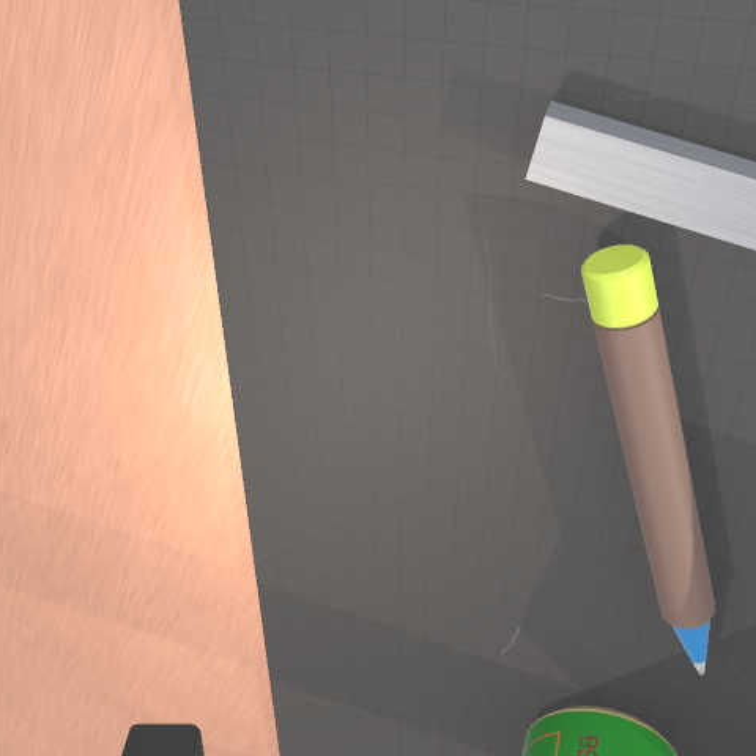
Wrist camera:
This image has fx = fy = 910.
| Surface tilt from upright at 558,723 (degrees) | 0° |
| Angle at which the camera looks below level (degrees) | 50° |
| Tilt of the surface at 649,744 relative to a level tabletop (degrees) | 90° |
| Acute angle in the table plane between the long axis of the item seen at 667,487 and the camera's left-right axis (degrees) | 71° |
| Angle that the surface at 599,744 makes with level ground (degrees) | 90° |
